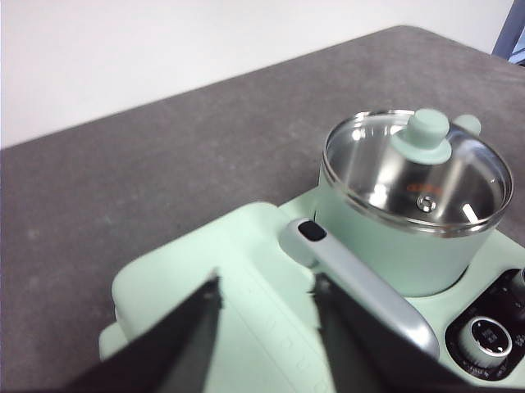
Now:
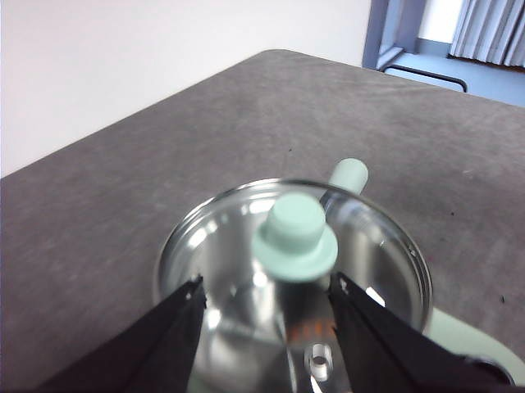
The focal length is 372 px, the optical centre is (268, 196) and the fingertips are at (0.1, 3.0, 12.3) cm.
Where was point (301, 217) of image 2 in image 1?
[434, 120]
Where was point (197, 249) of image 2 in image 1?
[351, 145]
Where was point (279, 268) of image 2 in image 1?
[409, 154]
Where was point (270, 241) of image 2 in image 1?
[405, 138]
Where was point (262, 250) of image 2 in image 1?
[399, 143]
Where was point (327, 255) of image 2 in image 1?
[443, 154]
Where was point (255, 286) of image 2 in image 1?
[379, 182]
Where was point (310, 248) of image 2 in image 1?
[433, 146]
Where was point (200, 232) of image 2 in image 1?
[355, 134]
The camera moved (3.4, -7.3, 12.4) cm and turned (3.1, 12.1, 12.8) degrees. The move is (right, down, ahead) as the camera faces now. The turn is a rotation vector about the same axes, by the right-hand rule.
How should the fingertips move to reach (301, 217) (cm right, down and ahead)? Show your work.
Same point in image 1: (434, 120)
Lens distortion: small
Corrected for the turn = (434, 120) rotated by (-3.1, -12.1, -12.8) degrees = (329, 121)
Parallax in y = 121 - 217 = -96 px
Pixels from centre = 121 - 196 = -75 px
Depth = (focal length * move down - pixels from centre * move ahead) / parallax = (372 * (-7.3) - (-75) * 12.4) / (-96) = (-2715.6 - (-930)) / (-96) = -1785.6 / (-96) = 18.6 cm
Right of the camera = (x - centre x) * depth / focal length = (301 - 268) * 18.6 / 372 = 1.7 cm
Down from the camera = (y - centre y) * depth / focal length = (217 - 196) * 18.6 / 372 = 1.1 cm
Offset = (right, down, depth) - fingertips = (1.7, 1.1, 18.6) - (0.1, 3.0, 12.3) = (1.6, -1.9, 6.3) cm
If I closed now, would that point be between the fingertips? no
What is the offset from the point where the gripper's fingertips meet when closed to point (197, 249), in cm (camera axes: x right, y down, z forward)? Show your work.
Same point in image 1: (351, 145)
Lens distortion: small
Corrected for the turn = (351, 145) rotated by (-3.1, -12.1, -12.8) degrees = (261, 158)
Parallax in y = 158 - 249 = -91 px
Pixels from centre = 158 - 196 = -38 px
Depth = (focal length * move down - pixels from centre * move ahead) / parallax = (372 * (-7.3) - (-38) * 12.4) / (-91) = (-2715.6 - (-471.2)) / (-91) = -2244.4 / (-91) = 24.7 cm
Right of the camera = (x - centre x) * depth / focal length = (197 - 268) * 24.7 / 372 = -4.7 cm
Down from the camera = (y - centre y) * depth / focal length = (249 - 196) * 24.7 / 372 = 3.5 cm
Offset = (right, down, depth) - fingertips = (-4.7, 3.5, 24.7) - (0.1, 3.0, 12.3) = (-4.8, 0.5, 12.4) cm
If I closed now, would that point be between the fingertips? no
